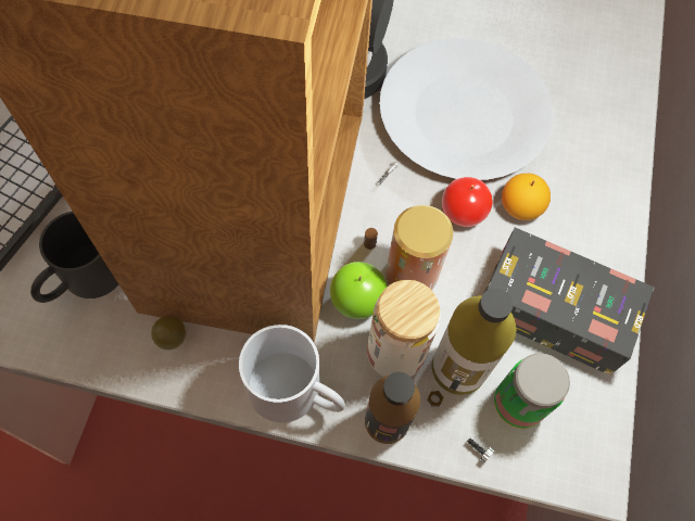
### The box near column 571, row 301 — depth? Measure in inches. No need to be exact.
33 inches

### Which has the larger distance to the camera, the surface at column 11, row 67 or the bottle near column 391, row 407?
the bottle near column 391, row 407

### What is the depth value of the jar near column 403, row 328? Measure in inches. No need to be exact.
29 inches

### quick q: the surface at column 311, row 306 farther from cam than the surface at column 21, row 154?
no

